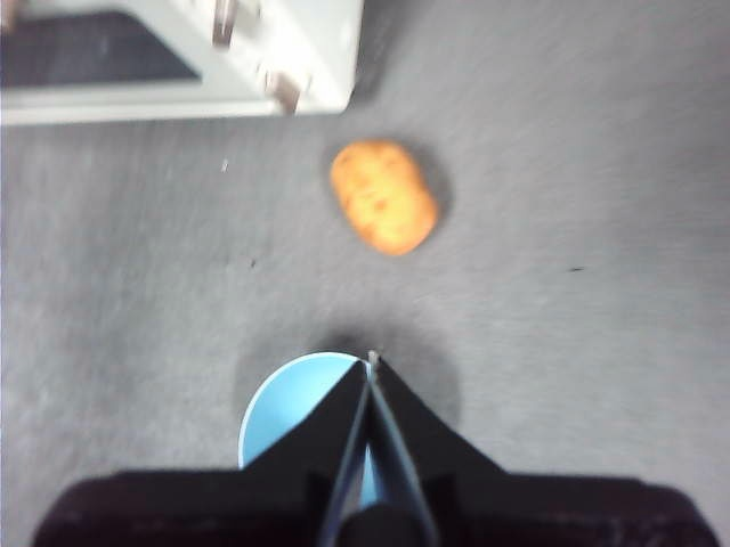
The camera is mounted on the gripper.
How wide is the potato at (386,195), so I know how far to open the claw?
Approximately 6.1 centimetres.
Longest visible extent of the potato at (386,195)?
Approximately 8.8 centimetres.
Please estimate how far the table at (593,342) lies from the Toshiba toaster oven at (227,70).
Approximately 31.3 centimetres.
